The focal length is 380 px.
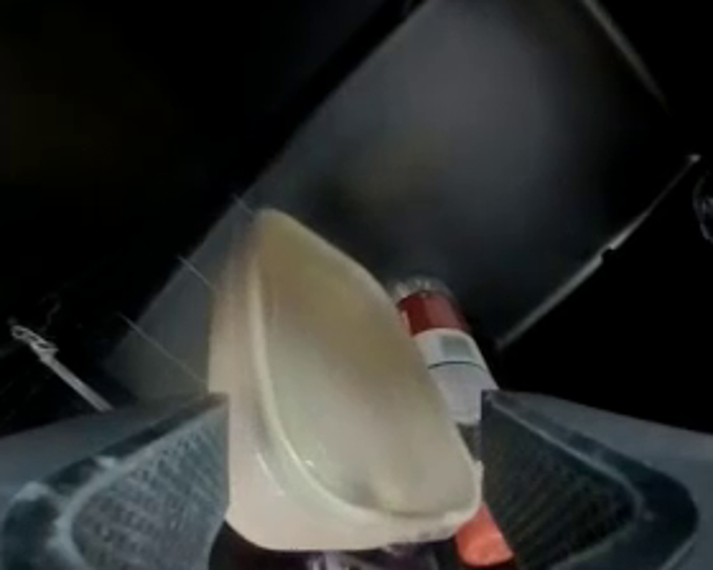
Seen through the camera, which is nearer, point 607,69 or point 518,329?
point 607,69

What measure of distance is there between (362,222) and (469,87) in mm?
152

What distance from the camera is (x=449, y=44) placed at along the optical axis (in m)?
0.279

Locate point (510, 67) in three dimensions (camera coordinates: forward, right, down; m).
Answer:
(0.283, 0.133, -0.183)

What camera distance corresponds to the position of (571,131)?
0.988 ft

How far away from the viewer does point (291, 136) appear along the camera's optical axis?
0.317 metres

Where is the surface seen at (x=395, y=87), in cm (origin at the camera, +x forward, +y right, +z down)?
(29.7, 3.3, -16.5)

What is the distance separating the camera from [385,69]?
0.954 feet

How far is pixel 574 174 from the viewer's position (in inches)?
12.46

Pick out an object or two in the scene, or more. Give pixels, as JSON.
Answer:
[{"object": "cream container", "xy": [317, 329]}]

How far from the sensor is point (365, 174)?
12.94 inches

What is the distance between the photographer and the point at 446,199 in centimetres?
33.4

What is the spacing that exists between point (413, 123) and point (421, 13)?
9.5 centimetres

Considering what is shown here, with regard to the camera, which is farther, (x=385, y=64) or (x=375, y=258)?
(x=375, y=258)

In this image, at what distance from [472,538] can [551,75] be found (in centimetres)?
34.2

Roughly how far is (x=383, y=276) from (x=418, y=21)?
231 mm

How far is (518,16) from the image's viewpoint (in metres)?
0.265
